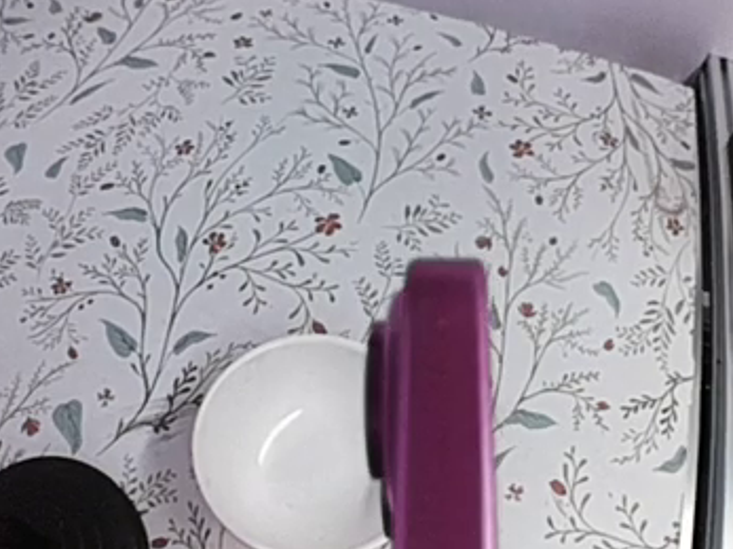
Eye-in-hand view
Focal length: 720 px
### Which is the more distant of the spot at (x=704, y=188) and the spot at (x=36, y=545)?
The spot at (x=704, y=188).

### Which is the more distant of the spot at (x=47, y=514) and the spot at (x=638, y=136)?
The spot at (x=638, y=136).

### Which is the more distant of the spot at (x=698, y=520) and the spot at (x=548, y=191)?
The spot at (x=548, y=191).

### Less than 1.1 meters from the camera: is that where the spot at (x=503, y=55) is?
Yes.

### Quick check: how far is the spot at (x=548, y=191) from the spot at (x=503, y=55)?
0.155 meters.

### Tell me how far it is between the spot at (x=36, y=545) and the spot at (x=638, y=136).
0.512 meters.

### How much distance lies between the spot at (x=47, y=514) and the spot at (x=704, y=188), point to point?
0.518 meters.

